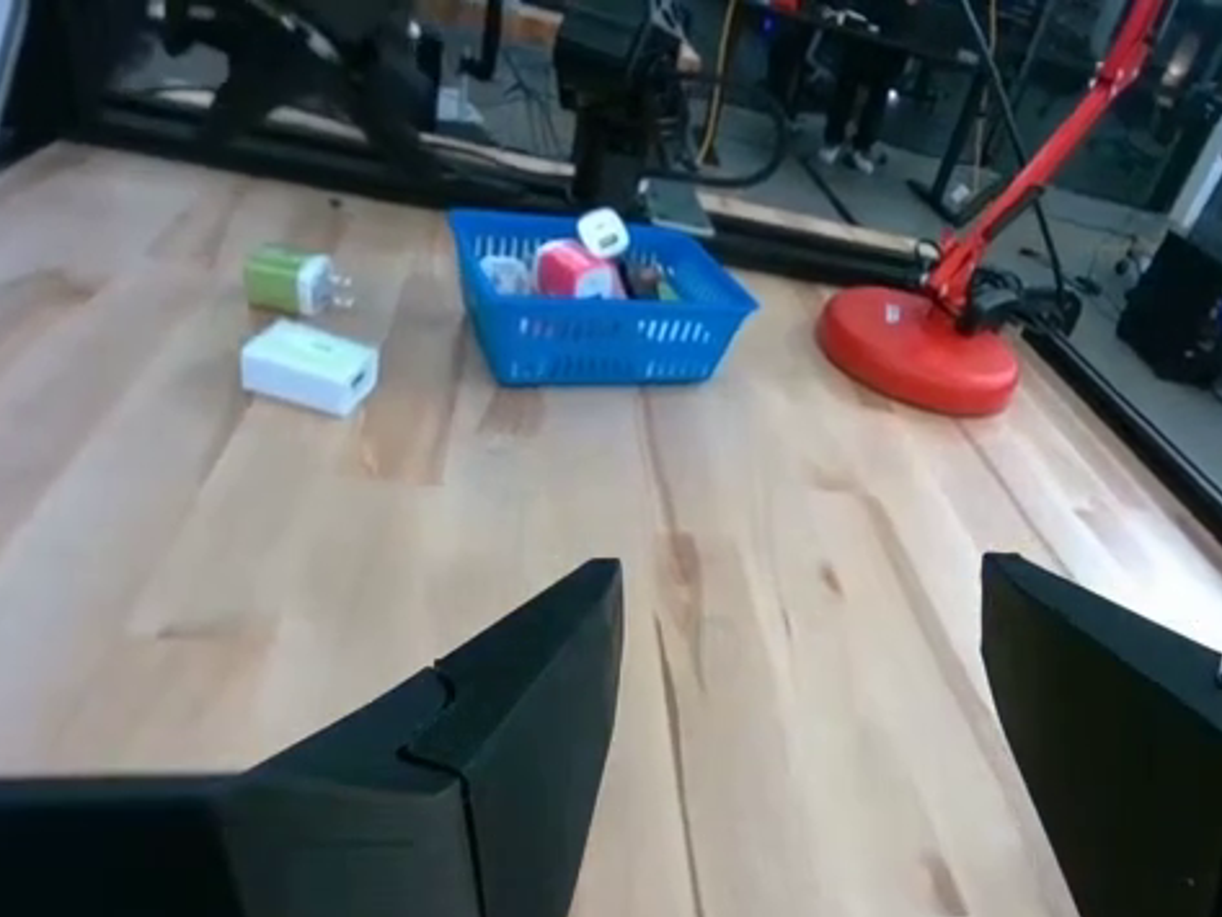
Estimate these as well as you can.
Estimate the camera's range to the white block located at (306, 365). Measure in centimeters.

37.3 cm

What gripper opening do I need for the white block located at (306, 365)? Measure in centimeters.

3.6 cm

